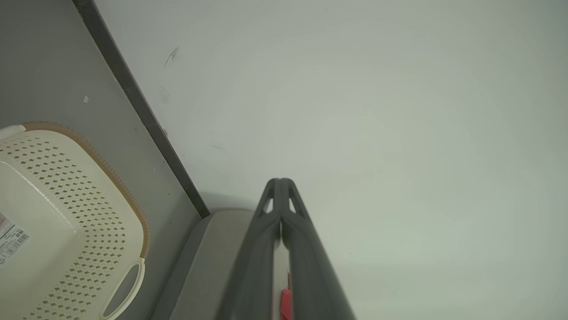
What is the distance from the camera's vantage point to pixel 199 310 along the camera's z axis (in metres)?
0.471

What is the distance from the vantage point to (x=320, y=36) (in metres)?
0.366

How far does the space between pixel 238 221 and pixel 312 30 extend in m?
0.525

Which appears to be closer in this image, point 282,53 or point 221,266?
point 282,53

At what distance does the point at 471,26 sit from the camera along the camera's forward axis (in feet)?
1.069

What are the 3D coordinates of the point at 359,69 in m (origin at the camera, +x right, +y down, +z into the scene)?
(0.135, -0.149, 0.384)

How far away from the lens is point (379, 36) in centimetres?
35.1

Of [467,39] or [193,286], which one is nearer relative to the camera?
[467,39]

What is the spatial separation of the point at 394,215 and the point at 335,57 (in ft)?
1.329

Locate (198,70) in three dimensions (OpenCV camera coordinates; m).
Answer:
(-0.170, -0.166, 0.434)

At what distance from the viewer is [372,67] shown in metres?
0.379

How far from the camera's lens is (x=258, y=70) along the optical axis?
415 mm

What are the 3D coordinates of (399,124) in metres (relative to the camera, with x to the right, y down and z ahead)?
(0.229, -0.057, 0.426)

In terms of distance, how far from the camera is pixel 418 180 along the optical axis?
48.0cm

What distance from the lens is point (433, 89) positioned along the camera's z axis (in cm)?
38.8

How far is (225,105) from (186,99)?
0.091m

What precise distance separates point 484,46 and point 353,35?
0.217 metres

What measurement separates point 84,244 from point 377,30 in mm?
605

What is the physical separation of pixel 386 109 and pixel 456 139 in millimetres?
155

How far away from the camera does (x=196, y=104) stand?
18.66 inches

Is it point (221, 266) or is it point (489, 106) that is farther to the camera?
point (221, 266)
